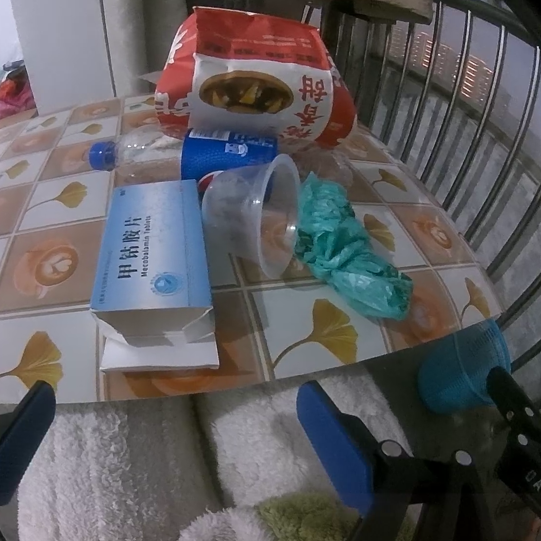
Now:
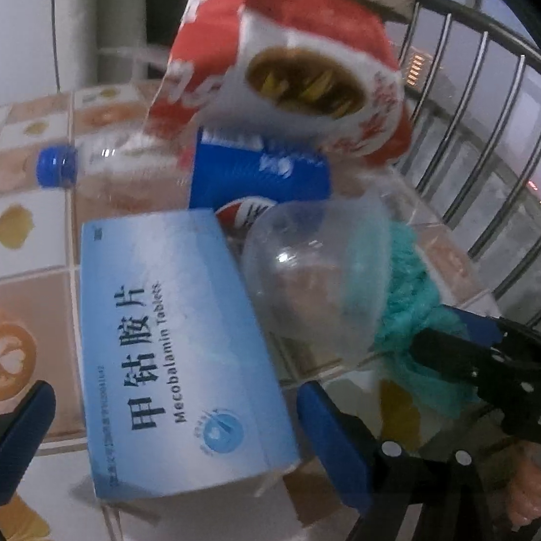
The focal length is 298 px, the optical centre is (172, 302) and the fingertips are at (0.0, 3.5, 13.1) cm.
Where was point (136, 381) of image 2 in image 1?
[126, 257]
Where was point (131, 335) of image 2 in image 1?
[129, 238]
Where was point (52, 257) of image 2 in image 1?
[97, 211]
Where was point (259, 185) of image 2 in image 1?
[226, 162]
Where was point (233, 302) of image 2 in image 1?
[191, 225]
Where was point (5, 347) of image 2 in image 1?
[59, 258]
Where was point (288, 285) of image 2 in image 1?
[227, 218]
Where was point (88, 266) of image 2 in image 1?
[114, 209]
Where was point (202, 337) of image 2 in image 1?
[168, 240]
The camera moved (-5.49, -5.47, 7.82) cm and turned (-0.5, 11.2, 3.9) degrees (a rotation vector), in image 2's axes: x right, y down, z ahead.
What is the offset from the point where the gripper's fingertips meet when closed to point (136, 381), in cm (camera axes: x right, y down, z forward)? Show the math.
Same point in image 1: (126, 257)
Lens distortion: small
With the camera's turn undone = (126, 257) rotated by (0.5, -11.2, -3.9) degrees = (60, 257)
Disparity in y = 257 - 381 = -124 px
Pixels from centre = 257 - 302 = -45 px
Depth = (focal length × move down - pixels from centre × move ahead) / disparity = (298 × (-5.47) - (-45) × 7.82) / (-124) = (-1630.06 - (-351.9)) / (-124) = -1278.16 / (-124) = 10.3 cm
Right of the camera = (x - centre x) × depth / focal length = (136 - 172) × 10.3 / 298 = -1.2 cm
Down from the camera = (y - centre y) × depth / focal length = (381 - 302) × 10.3 / 298 = 2.7 cm
Offset = (right, down, depth) - fingertips = (-1.2, 2.7, 10.3) - (0.0, 3.5, 13.1) = (-1.2, -0.8, -2.8) cm
If I closed now, would that point be between the fingertips? maybe
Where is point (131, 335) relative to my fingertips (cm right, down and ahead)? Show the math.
Same point in image 1: (129, 238)
Lens distortion: small
With the camera's turn undone = (129, 238) rotated by (0.5, -11.2, -3.9) degrees = (62, 237)
Disparity in y = 237 - 335 = -98 px
Pixels from centre = 237 - 302 = -65 px
Depth = (focal length × move down - pixels from centre × move ahead) / disparity = (298 × (-5.47) - (-65) × 7.82) / (-98) = (-1630.06 - (-508.3)) / (-98) = -1121.76 / (-98) = 11.4 cm
Right of the camera = (x - centre x) × depth / focal length = (131 - 172) × 11.4 / 298 = -1.6 cm
Down from the camera = (y - centre y) × depth / focal length = (335 - 302) × 11.4 / 298 = 1.3 cm
Offset = (right, down, depth) - fingertips = (-1.6, 1.3, 11.4) - (0.0, 3.5, 13.1) = (-1.6, -2.2, -1.7) cm
If I closed now, would that point be between the fingertips? no
